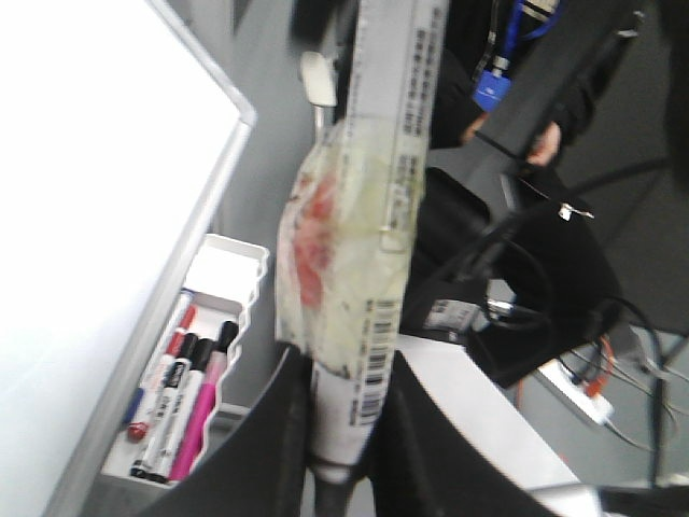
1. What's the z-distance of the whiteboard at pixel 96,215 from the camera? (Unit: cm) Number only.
35.3
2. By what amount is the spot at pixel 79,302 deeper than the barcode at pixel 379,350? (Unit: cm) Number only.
23.3
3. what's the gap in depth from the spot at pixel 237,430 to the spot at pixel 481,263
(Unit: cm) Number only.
38.7
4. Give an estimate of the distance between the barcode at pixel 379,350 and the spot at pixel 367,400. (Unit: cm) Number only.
0.9
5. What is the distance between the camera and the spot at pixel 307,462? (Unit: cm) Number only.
9.1
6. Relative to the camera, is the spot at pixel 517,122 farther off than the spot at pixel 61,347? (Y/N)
Y
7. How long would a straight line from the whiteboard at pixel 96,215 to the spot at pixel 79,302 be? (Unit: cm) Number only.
6.1
